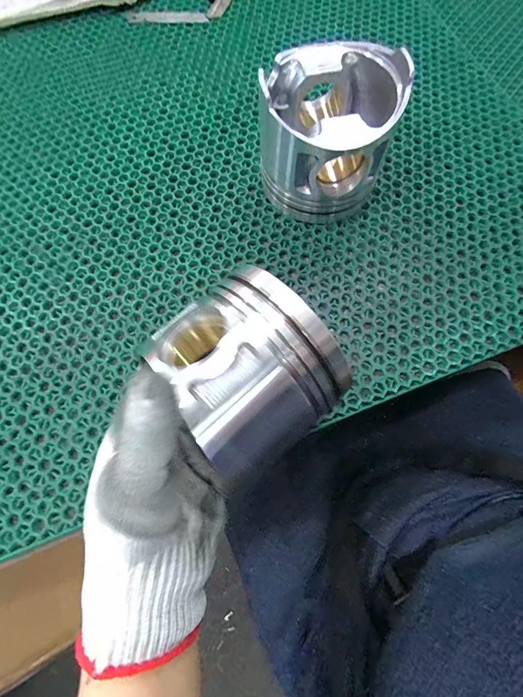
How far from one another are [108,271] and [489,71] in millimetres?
475

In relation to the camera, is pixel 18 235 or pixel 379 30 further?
pixel 379 30

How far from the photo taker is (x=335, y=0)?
41.8cm

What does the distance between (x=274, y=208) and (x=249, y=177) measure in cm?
4.6

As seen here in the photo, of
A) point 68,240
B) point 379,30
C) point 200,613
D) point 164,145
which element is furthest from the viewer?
point 379,30

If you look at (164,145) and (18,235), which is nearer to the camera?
(18,235)

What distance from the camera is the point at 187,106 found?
37.1cm

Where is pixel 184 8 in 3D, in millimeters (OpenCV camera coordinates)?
(-96, -421, 415)

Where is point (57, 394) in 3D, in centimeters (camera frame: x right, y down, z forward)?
(-17.1, 3.9, 28.2)

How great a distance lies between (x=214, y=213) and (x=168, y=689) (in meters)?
0.34

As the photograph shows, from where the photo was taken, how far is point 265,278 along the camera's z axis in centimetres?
19.0

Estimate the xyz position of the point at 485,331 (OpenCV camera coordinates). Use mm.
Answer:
(196, -15, 292)

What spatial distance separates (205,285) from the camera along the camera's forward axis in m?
0.31

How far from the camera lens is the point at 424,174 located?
34.1cm

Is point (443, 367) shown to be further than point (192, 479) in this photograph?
Yes

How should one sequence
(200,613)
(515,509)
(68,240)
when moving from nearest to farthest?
(200,613) < (515,509) < (68,240)

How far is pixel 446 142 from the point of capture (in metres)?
0.35

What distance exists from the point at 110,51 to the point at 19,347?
368 millimetres

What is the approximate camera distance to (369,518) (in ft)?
1.12

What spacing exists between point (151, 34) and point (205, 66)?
87 mm

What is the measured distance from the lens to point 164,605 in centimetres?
15.6

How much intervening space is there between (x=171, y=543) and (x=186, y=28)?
21.17 inches

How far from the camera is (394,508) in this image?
325 millimetres
